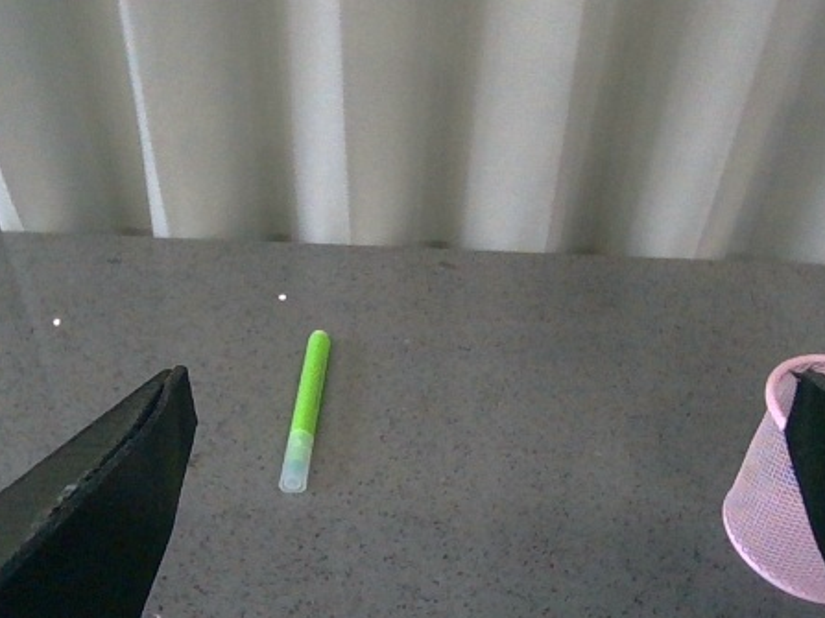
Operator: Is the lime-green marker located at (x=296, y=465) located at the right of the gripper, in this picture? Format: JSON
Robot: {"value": false}
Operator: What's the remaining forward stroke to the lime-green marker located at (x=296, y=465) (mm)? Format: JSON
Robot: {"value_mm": 236}
